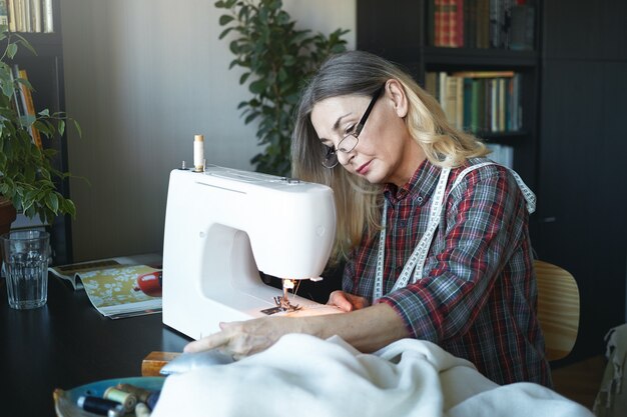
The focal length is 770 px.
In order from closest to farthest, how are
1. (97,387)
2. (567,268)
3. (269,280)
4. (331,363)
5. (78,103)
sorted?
(331,363) < (97,387) < (269,280) < (78,103) < (567,268)

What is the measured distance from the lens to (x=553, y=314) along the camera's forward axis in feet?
6.02

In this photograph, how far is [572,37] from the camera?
133 inches

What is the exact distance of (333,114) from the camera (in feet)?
5.66

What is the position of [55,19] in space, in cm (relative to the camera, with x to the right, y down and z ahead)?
(-71, -52, 211)

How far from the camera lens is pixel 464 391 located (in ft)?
3.45

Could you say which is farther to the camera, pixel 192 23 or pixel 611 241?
pixel 611 241

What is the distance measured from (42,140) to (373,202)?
1.00 meters

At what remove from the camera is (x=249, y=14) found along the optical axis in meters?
2.83

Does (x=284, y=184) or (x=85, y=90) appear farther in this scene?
(x=85, y=90)

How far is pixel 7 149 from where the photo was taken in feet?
5.77

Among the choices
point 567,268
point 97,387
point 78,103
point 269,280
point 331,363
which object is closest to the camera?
point 331,363

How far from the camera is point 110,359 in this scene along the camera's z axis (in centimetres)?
143

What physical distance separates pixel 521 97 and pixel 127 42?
174 cm

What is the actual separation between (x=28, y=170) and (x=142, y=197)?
0.94 m

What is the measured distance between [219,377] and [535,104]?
2756mm

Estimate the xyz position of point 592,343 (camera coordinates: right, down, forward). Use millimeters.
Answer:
(1352, 655, 3729)

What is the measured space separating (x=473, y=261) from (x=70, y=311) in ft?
3.02

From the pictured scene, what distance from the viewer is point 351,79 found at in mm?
1697

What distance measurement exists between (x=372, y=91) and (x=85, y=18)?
1.24 m

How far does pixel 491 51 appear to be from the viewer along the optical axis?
3.20 m

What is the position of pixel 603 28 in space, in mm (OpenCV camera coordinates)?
(1318, -819, 3496)

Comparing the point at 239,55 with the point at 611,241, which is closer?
the point at 239,55
